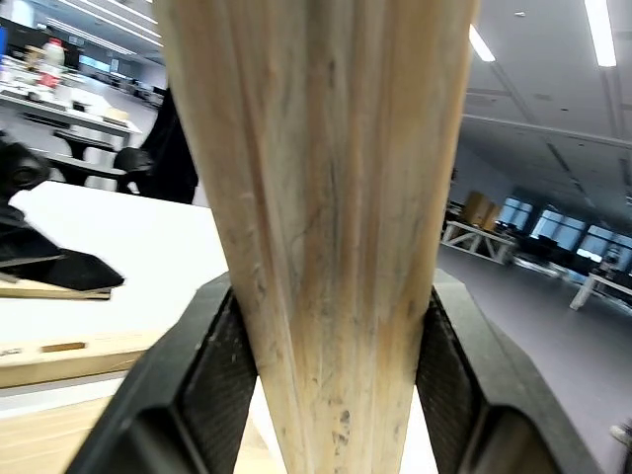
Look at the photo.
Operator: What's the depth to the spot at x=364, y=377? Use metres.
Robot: 0.076 metres.
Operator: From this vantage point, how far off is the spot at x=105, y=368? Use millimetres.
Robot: 275 millimetres.
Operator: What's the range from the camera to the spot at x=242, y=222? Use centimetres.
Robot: 6.0 centimetres.
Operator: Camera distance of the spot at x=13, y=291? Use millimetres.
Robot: 327 millimetres.
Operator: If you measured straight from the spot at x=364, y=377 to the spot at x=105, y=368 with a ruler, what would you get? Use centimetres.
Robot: 30.1 centimetres.
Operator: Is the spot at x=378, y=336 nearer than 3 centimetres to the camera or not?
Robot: No.
